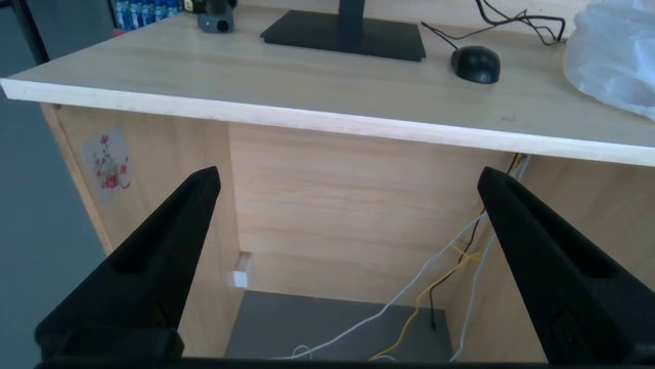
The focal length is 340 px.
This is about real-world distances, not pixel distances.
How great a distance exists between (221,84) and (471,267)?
0.973m

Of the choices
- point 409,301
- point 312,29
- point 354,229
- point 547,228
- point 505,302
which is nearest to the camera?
point 547,228

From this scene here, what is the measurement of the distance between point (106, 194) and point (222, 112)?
0.932 ft

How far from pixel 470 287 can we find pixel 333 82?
36.12 inches

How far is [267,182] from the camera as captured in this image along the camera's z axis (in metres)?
0.924

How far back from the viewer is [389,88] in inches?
14.26

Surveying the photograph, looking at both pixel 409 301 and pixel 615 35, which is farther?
pixel 409 301

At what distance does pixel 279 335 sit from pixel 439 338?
554mm

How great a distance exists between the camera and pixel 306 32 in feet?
1.599

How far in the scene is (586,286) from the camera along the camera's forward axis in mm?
76

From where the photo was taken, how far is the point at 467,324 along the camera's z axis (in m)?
1.054

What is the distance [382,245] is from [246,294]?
1.769 ft

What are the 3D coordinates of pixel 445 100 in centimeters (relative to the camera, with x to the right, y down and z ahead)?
(12.6, -9.5, 34.6)

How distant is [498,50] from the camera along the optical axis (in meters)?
0.543

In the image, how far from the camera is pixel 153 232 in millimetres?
92

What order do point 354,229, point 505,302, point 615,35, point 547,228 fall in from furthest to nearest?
point 354,229 > point 505,302 > point 615,35 > point 547,228

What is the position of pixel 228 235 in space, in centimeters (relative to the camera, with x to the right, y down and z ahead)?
(-28.2, 12.7, 96.3)

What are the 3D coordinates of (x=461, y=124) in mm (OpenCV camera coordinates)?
(124, -62, 301)

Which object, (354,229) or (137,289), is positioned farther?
(354,229)

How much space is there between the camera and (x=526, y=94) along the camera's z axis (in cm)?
38.6

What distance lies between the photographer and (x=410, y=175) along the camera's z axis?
900 mm

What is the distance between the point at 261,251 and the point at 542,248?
106.6 cm
